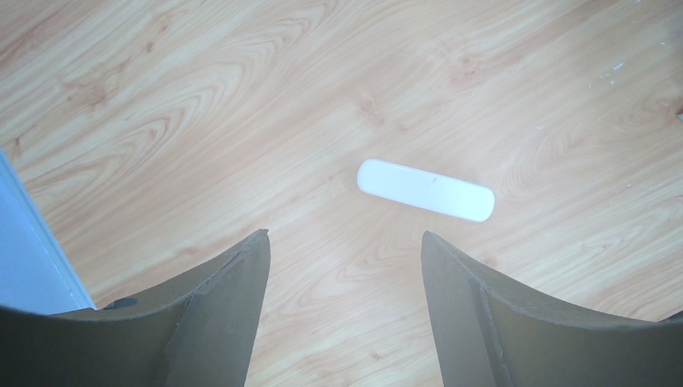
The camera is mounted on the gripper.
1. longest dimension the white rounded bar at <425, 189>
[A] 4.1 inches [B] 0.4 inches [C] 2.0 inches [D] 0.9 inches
A
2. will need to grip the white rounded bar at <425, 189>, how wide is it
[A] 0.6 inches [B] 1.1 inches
B
